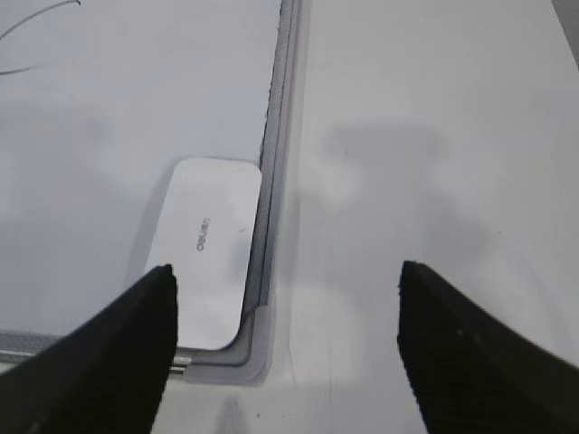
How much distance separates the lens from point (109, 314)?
0.298ft

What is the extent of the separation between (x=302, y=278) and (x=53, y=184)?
0.195m

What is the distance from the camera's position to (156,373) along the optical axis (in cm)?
10.3

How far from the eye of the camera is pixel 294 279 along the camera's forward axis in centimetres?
31.4

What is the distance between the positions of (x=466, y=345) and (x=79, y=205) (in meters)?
0.303

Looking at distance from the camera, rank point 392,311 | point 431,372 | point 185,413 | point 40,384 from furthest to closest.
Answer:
point 392,311, point 185,413, point 431,372, point 40,384

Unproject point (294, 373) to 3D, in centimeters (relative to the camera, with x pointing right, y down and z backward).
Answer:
(0.2, 11.0, -28.3)

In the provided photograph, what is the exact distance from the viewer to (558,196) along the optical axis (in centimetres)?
35.6

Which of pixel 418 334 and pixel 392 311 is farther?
pixel 392 311

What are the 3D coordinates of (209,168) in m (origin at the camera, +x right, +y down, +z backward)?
(-0.058, -0.022, -0.313)

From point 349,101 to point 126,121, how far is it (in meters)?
0.191

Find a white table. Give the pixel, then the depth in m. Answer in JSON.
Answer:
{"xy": [434, 136], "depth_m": 0.383}

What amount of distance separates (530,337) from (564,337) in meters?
0.023

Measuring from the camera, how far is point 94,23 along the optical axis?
42.0 centimetres

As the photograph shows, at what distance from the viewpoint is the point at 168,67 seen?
1.301ft

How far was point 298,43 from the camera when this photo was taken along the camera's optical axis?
16.87 inches

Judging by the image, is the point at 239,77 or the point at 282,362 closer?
the point at 282,362

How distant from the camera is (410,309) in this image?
112 mm
